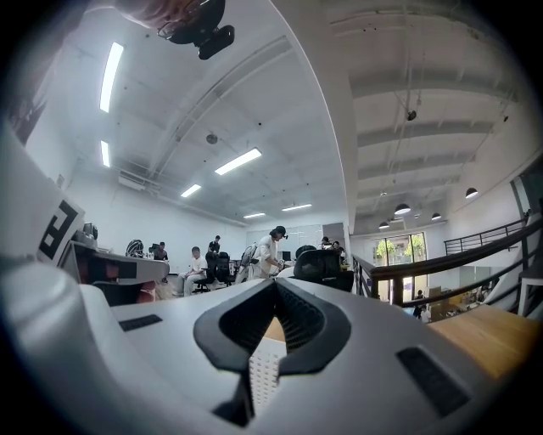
**Question:** closest to cam between pixel [221, 131] and pixel [273, 211]?
**Answer:** pixel [221, 131]

**Question:** Need depth of pixel [177, 155] from the camera. Answer in m. A rough figure will do. Just the number.
**Answer:** 3.0

**Question:** Now determine: pixel [200, 216] or pixel [234, 163], which is farther from the camera?
**Answer:** pixel [200, 216]

**Question:** Determine whether pixel [188, 259] is positioned farther from the camera than pixel [291, 140]. (yes/no)
**Answer:** Yes.

